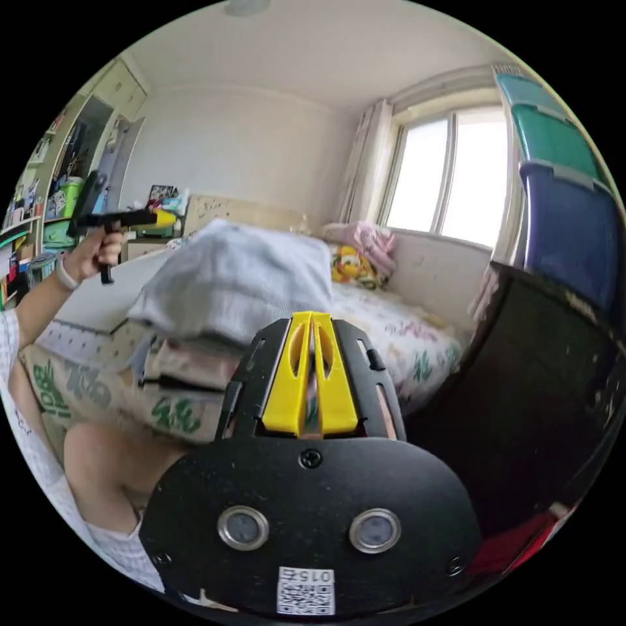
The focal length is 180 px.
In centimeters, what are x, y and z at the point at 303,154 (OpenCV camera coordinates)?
(-9.8, -209.5, 183.4)

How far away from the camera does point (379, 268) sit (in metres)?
1.128

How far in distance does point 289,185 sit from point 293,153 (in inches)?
17.93

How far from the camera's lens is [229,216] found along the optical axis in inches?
77.58

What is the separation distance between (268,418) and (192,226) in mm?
2572

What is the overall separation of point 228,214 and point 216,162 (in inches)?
28.75

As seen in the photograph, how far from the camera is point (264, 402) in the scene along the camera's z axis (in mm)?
66

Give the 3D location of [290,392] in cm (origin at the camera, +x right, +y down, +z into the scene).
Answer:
(-0.8, 3.0, 7.0)

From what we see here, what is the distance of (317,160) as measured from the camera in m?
1.899

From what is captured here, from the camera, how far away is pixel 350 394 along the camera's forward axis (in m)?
0.068

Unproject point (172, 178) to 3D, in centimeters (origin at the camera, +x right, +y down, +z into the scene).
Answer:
(-174.7, -174.3, 152.1)

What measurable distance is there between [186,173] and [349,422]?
9.333 ft

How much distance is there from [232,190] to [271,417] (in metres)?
2.605

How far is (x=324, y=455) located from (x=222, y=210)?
2569 millimetres

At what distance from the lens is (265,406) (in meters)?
0.065

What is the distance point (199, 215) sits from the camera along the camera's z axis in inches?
72.11

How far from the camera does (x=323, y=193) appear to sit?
7.038 ft

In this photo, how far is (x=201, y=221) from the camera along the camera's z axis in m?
1.865
